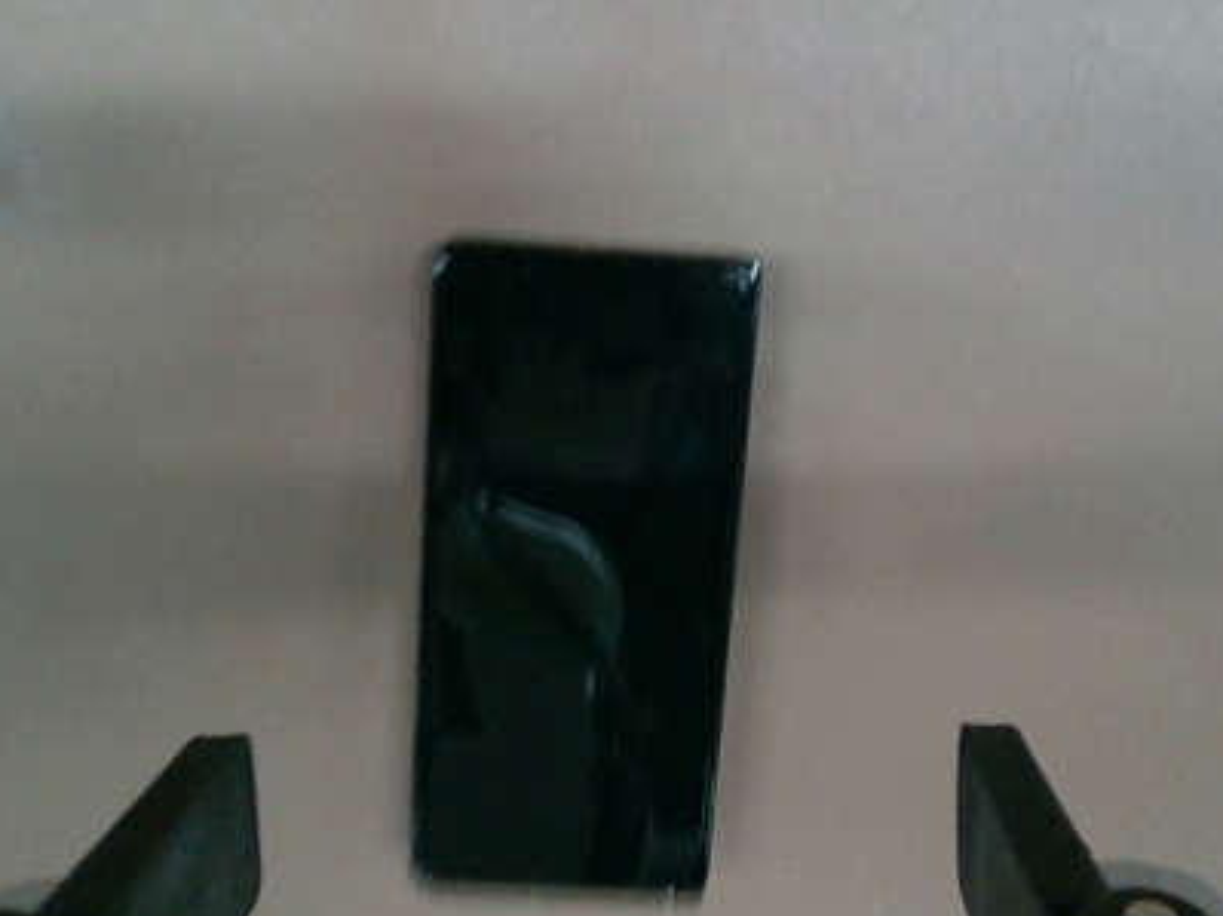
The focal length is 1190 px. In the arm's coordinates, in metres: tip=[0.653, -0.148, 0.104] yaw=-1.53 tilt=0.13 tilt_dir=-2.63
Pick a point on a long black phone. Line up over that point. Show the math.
Long black phone: at (583, 565)
Spot straight below the gripper: (612, 484)
Gap right in the picture ~ -0.007 m
Gap up in the picture ~ -0.020 m
Picture right, in the arm's axes = (cos(yaw), sin(yaw)) = (cos(-1.53), sin(-1.53)) = (0.041, -0.999)
Picture up, in the arm's axes = (-sin(yaw), cos(yaw)) = (0.999, 0.041)
Move = gap right * picture right + gap up * picture up = -0.007 * (0.041, -0.999) + (-0.020) * (0.999, 0.041) = (-0.020, 0.006) m
Target = tip + move = (0.653, -0.148) + (-0.020, 0.006) = (0.633, -0.142) m
Length of the move = sqrt((-0.020)**2 + 0.006**2) = 0.021 m
Lined up before the move (within 0.02 m)? 0.021 >= 0.02, so no
